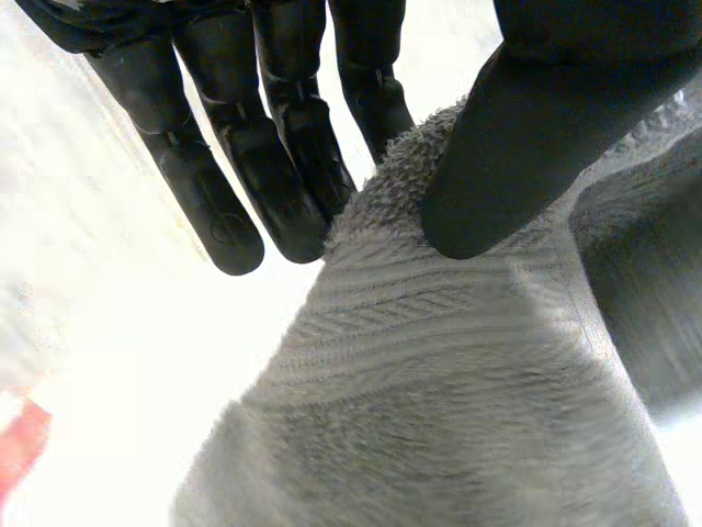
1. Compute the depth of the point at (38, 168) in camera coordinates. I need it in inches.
That's 19.5 inches.
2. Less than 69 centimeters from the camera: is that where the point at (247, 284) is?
Yes.
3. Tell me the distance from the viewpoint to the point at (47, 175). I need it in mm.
Roughly 501 millimeters.
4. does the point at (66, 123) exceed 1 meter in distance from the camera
No.
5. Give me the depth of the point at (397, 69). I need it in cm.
Somewhere near 76.0 centimeters.
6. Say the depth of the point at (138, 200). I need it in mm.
555 millimeters.
